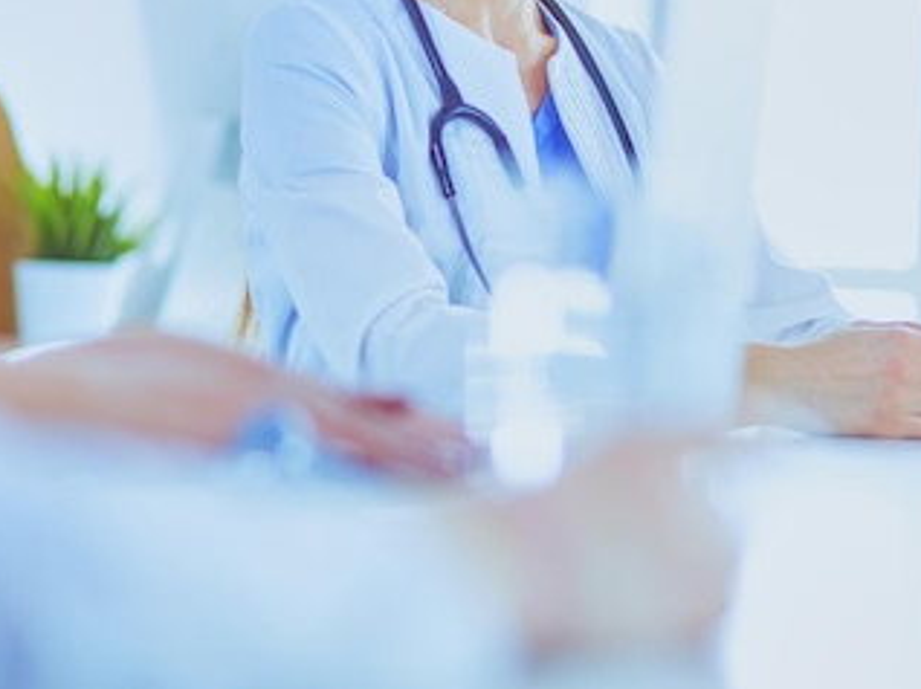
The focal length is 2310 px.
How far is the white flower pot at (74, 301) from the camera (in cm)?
376.0
